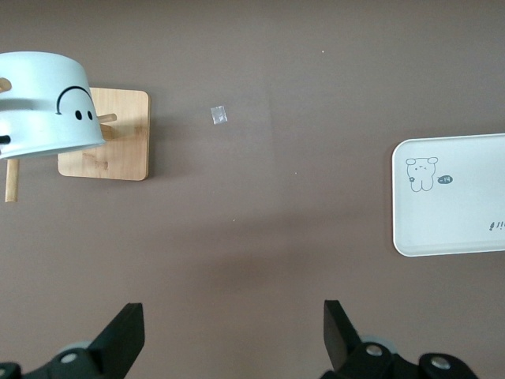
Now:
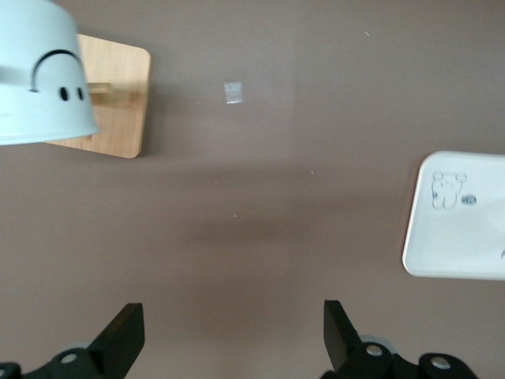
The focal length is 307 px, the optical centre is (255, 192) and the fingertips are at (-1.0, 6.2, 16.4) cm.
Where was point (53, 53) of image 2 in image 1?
[70, 88]
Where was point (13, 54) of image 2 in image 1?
[44, 91]
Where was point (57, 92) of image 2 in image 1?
[74, 114]
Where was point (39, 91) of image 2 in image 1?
[62, 114]
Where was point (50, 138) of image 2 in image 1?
[70, 146]
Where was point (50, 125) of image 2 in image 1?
[70, 136]
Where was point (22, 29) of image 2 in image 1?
[50, 75]
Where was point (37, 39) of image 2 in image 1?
[59, 80]
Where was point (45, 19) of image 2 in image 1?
[64, 67]
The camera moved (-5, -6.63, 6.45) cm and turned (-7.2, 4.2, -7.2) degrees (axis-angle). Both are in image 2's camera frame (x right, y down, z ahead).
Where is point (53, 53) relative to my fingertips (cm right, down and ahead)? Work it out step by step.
In image 1: (70, 88)
Lens distortion: small
With the camera's turn undone = (70, 88) rotated by (7.2, -4.2, 7.2) degrees = (44, 9)
Parallax in y = 9 - 53 = -44 px
Pixels from centre = 9 - 192 = -183 px
Depth = (focal length * move down - pixels from centre * move ahead) / parallax = (307 * (-6.63) - (-183) * 6.45) / (-44) = (-2035.41 - (-1180.35)) / (-44) = -855.06 / (-44) = 19.4 cm
Right of the camera: about -12.9 cm
Down from the camera: about -9.0 cm
Offset = (right, down, depth) - fingertips = (-12.9, -9.0, 19.4) - (-1.0, 6.2, 16.4) = (-11.9, -15.2, 3.0) cm
Between the fingers? no
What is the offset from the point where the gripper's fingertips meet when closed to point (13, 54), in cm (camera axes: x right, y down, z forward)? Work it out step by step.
In image 1: (44, 91)
Lens distortion: small
With the camera's turn undone = (44, 91) rotated by (7.2, -4.2, 7.2) degrees = (14, 8)
Parallax in y = 8 - 54 = -46 px
Pixels from centre = 8 - 192 = -184 px
Depth = (focal length * move down - pixels from centre * move ahead) / parallax = (307 * (-6.63) - (-184) * 6.45) / (-46) = (-2035.41 - (-1186.8)) / (-46) = -848.61 / (-46) = 18.4 cm
Right of the camera = (x - centre x) * depth / focal length = (13 - 255) * 18.4 / 307 = -14.5 cm
Down from the camera = (y - centre y) * depth / focal length = (54 - 192) * 18.4 / 307 = -8.3 cm
Offset = (right, down, depth) - fingertips = (-14.5, -8.3, 18.4) - (-1.0, 6.2, 16.4) = (-13.5, -14.5, 2.0) cm
Between the fingers? no
